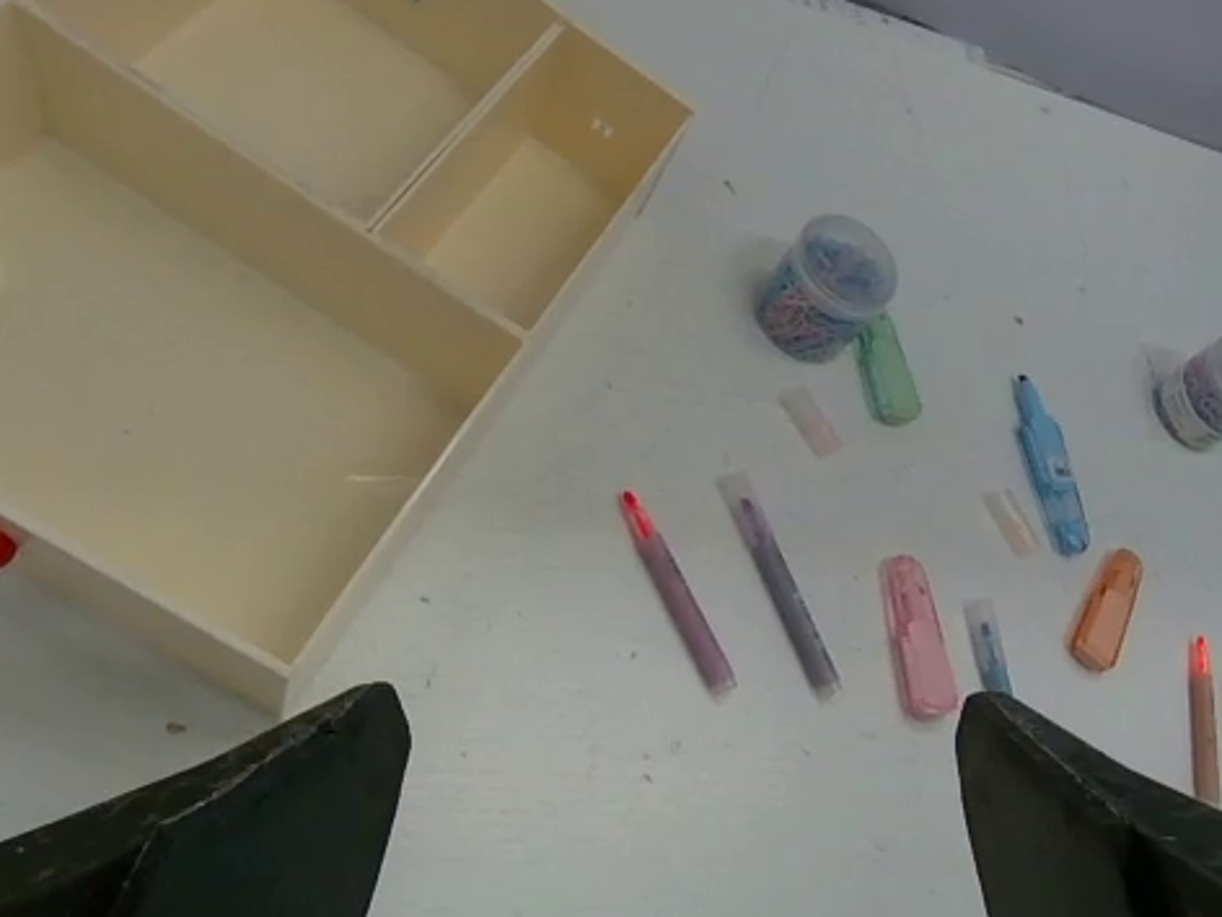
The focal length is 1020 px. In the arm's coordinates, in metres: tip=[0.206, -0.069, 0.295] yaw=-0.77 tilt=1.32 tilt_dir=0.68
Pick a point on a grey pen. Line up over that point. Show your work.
Grey pen: pixel (736, 488)
Where the gripper would land: (384, 905)
Offset right in the picture ≈ 0.143 m
Offset up in the picture ≈ 0.210 m
Picture right, in the arm's axes = (cos(yaw), sin(yaw)) = (cos(-0.77), sin(-0.77)) = (0.718, -0.696)
Picture up, in the arm's axes = (-sin(yaw), cos(yaw)) = (0.696, 0.718)
Move = offset right * picture right + offset up * picture up = 0.143 * (0.718, -0.696) + 0.210 * (0.696, 0.718) = (0.249, 0.051) m
Target = tip + move = (0.206, -0.069) + (0.249, 0.051) = (0.455, -0.018) m
Distance to move = sqrt(0.249^2 + 0.051^2) = 0.254 m
Lined up before moving (within 0.02 m)? 0.254 >= 0.02, so no
